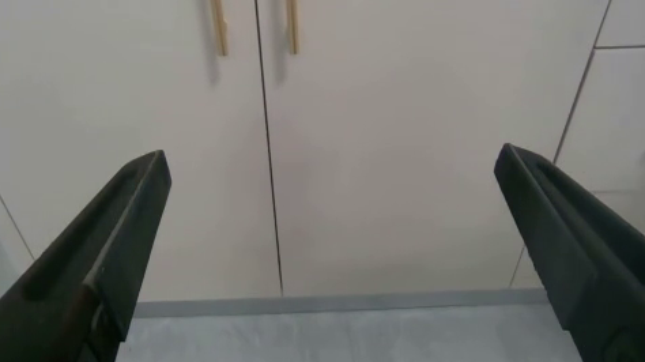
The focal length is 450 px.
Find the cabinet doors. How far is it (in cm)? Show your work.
Pixel: (426, 109)
Edge pixels: (271, 113), (566, 113)
Apparent size = 566 - 271 = 295 px
True size: about 39.0 cm
Depth = focal length * true size / apparent size = 450 * 39.0 / 295 = 59.5 cm
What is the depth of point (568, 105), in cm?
57.6
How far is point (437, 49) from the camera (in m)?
0.53
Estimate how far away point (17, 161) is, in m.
0.62
